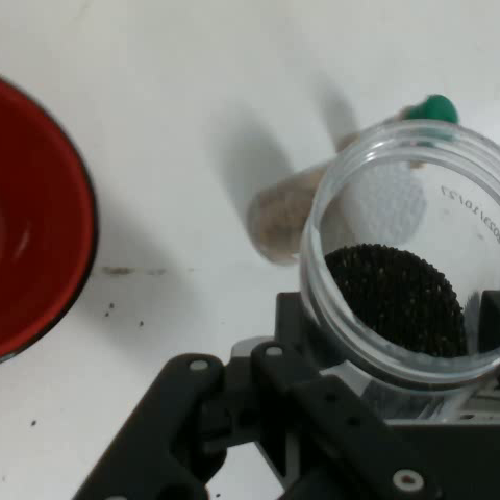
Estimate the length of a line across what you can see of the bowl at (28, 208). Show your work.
Actual size ≈ 12.7 cm
Edge pixels: (28, 97), (28, 345)
Size in pixels = 345 - 97 = 248 px
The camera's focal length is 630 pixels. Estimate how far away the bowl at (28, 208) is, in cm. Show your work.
Distance = focal length × actual size / size in pixels = 630 × 12.7 / 248 = 32.3 cm
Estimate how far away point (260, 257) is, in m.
0.466
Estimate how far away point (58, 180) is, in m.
0.343
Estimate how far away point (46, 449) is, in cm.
36.3
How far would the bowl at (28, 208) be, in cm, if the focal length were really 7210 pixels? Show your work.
Distance = focal length × actual size / size in pixels = 7210 × 12.7 / 248 = 369.2 cm
